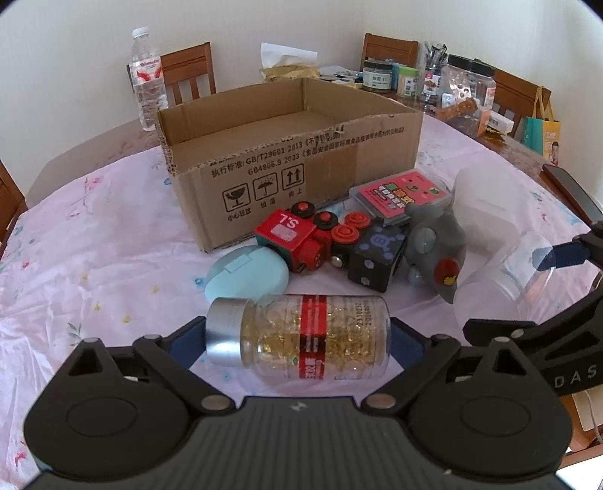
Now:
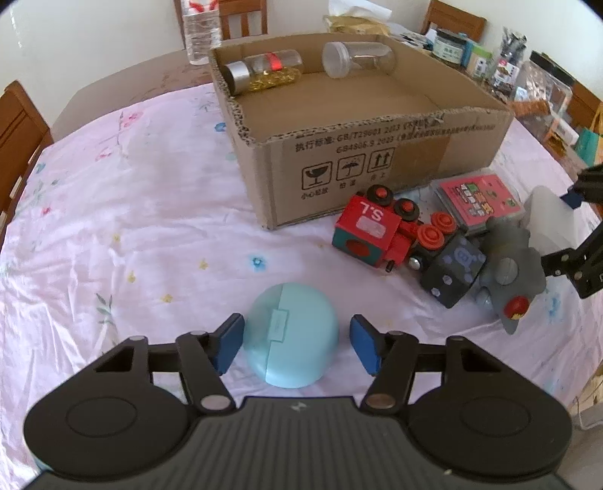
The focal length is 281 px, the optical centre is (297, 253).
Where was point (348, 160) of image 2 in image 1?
[261, 180]
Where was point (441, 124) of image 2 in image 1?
[343, 135]
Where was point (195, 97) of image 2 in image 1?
[147, 158]
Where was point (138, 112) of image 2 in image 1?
[100, 177]
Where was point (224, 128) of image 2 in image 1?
[172, 181]
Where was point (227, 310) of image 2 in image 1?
[177, 322]
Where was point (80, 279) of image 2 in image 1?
[55, 314]
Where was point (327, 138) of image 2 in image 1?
[237, 162]
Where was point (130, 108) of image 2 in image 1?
[93, 174]
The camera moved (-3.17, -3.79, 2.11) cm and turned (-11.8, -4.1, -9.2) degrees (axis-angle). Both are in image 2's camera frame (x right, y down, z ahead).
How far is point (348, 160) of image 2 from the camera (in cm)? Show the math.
Match in image 1: (261, 180)
Lens distortion: small
Corrected for the turn = (261, 180) rotated by (11.8, 4.1, 9.2) degrees = (297, 111)
Disparity in x = 297 − 348 = -51 px
Pixels from centre = 297 − 297 = 0 px
Depth = (focal length × move right − pixels from centre × move ahead) / disparity = (281 × (-3.17) − 0 × 2.11) / (-51) = (-890.77 − 0) / (-51) = -890.77 / (-51) = 17.5 cm
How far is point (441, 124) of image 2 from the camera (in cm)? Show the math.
Match in image 1: (343, 135)
Lens distortion: too large to triangulate
Depth by eye ≈ 16.5 cm
